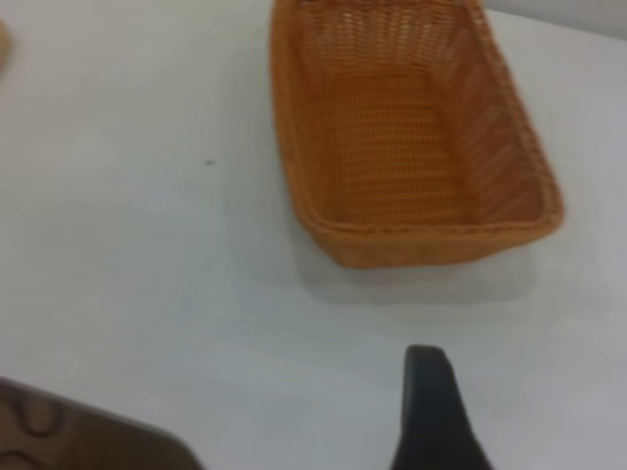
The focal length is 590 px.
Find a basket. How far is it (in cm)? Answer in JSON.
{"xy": [411, 132], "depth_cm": 57.6}
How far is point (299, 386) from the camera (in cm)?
44.2
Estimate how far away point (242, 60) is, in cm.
62.8
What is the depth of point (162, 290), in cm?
48.2
